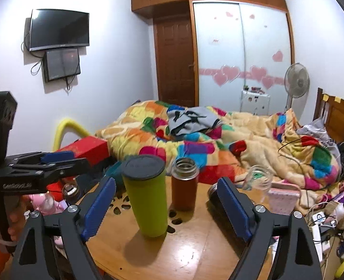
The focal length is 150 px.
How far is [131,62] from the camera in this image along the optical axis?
6.783 ft

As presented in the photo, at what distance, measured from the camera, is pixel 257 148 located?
0.59 m

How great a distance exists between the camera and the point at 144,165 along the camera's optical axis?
208 mm

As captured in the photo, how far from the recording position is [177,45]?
7.871ft

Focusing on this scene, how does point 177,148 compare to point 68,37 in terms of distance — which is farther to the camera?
point 68,37

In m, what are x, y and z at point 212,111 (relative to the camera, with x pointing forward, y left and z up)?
(1.150, -0.336, 0.233)

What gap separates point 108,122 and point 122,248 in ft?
5.88

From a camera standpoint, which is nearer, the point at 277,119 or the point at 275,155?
the point at 275,155

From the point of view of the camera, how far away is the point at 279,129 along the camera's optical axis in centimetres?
77.6

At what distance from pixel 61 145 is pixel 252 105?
212.7 cm

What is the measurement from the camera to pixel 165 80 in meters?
2.81

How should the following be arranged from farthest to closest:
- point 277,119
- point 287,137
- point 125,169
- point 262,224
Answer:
point 277,119 > point 287,137 > point 125,169 > point 262,224

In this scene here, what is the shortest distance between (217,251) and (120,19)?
259.5 centimetres

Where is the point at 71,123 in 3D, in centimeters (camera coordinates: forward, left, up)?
(119.9, 99.2, 16.4)

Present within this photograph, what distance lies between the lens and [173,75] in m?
2.72

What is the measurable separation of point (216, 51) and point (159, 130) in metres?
1.61

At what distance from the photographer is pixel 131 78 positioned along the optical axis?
2141mm

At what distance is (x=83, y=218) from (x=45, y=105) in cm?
140.1

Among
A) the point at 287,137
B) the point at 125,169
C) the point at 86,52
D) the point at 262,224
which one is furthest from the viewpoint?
the point at 86,52

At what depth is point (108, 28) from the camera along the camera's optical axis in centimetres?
140.3

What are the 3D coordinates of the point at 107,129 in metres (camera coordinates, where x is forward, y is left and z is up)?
(0.789, 0.367, 0.061)

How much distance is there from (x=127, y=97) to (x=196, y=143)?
1805 mm

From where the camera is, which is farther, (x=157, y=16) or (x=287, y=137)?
(x=157, y=16)
